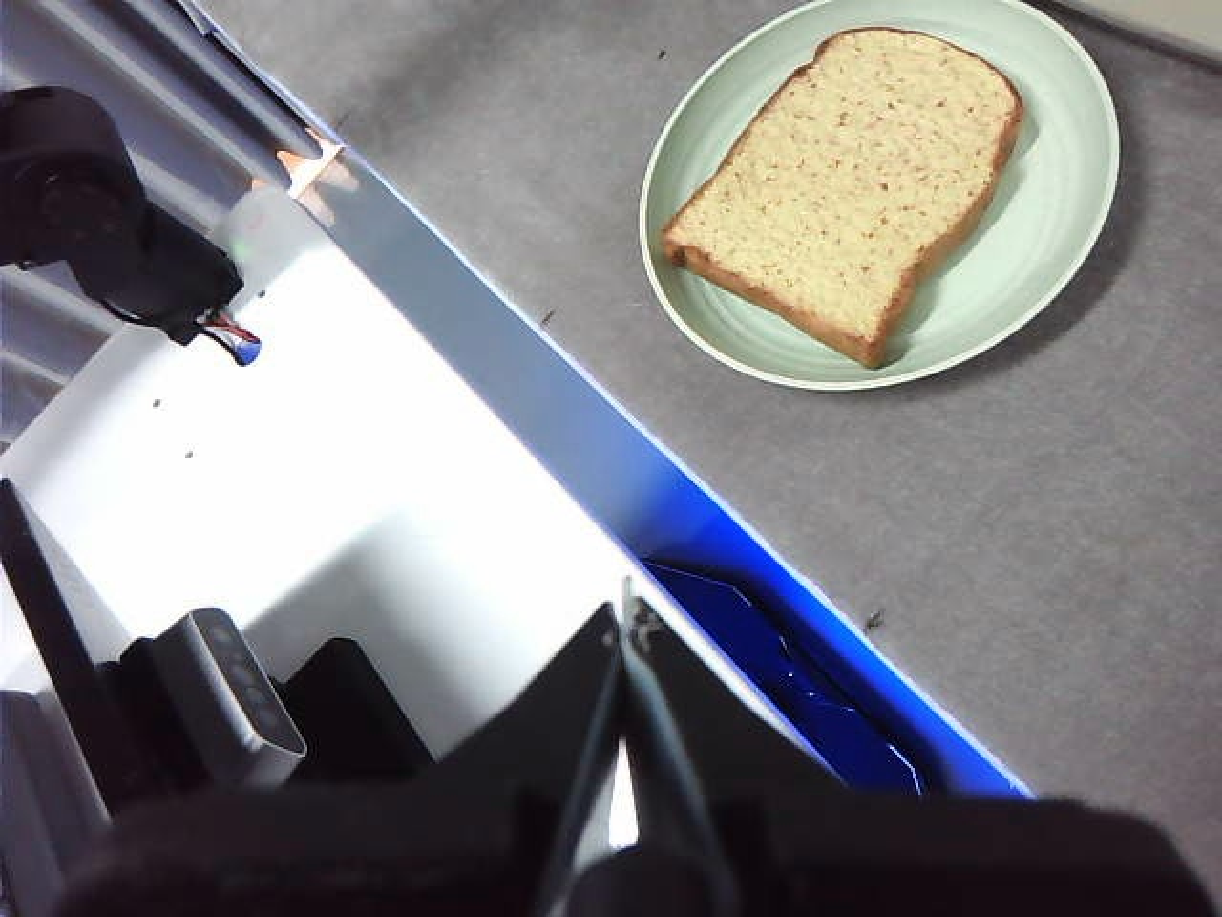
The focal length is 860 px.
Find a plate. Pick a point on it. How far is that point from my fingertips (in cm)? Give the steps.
Where the fingertips would meet: at (625, 622), depth ≈ 13.4 cm
Plate: at (1070, 213), depth ≈ 35.0 cm
Ahead = object depth − fingertip depth = 35.0 − 13.4 = 21.6 cm
Right of the fingertips ≈ 17.9 cm
Down from the fingertips ≈ -12.4 cm
Straight-line distance = √(ahead² + right² + down²) = √(21.6² + 17.9² + (-12.4)²) = 30.7 cm
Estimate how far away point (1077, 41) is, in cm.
37.6
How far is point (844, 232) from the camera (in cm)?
36.8
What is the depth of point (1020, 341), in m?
0.346
